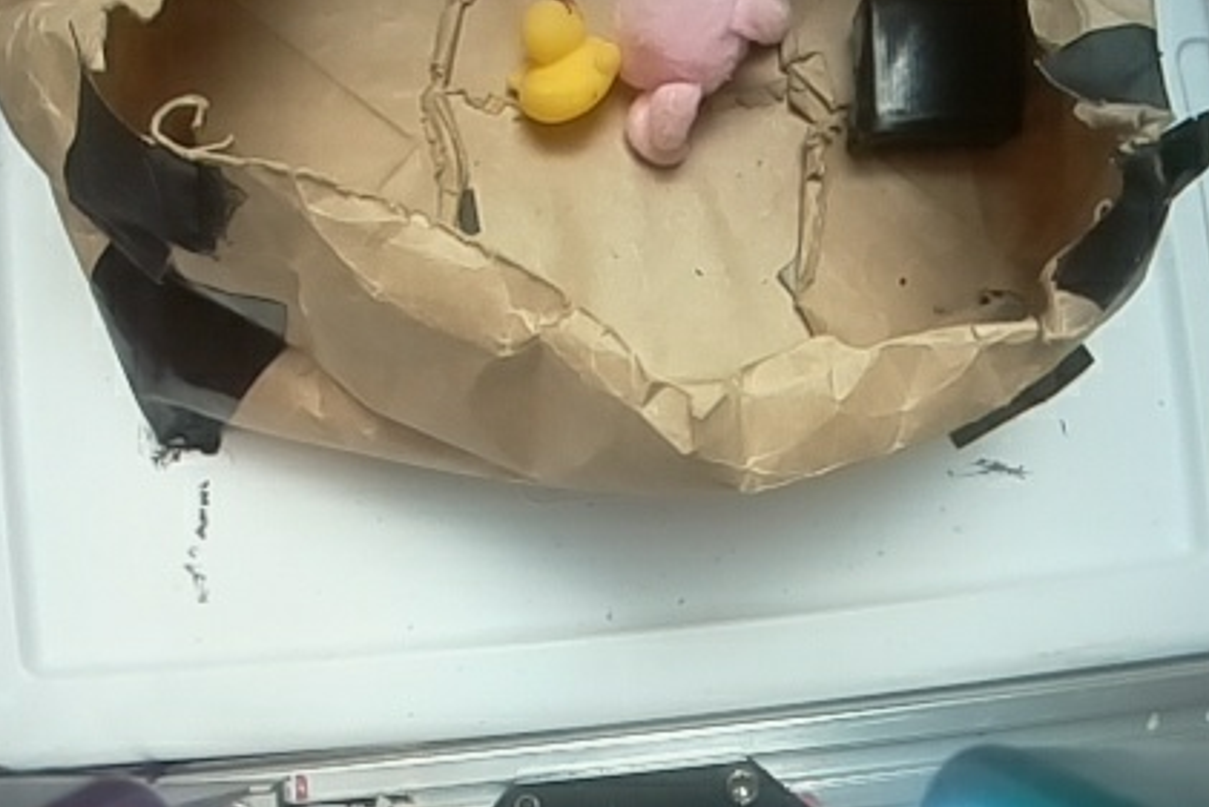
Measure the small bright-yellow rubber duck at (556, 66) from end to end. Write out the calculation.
Actual span ≈ 2.9 cm
Opposite edges: (524, 31), (593, 105)
Span in pixels = √((593 − 524)² + (105 − 31)²) = 101 px
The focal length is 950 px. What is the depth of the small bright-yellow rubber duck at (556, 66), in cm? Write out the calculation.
Depth = focal length × actual span / span in pixels = 950 × 2.9 / 101 = 27.3 cm
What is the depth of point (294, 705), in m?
0.28
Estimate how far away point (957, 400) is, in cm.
17.6
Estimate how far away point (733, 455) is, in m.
0.17
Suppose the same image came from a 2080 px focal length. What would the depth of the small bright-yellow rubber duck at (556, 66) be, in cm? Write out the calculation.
Depth = focal length × actual span / span in pixels = 2080 × 2.9 / 101 = 59.7 cm
